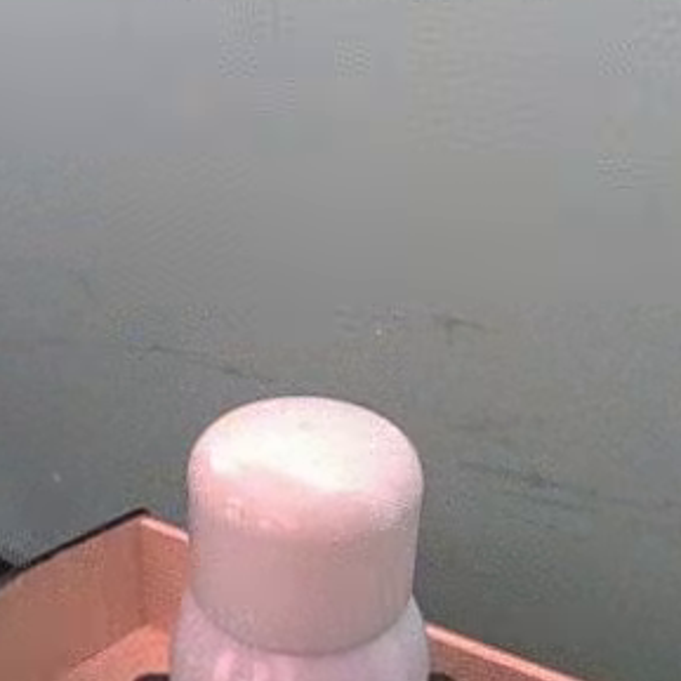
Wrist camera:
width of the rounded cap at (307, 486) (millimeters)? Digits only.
31
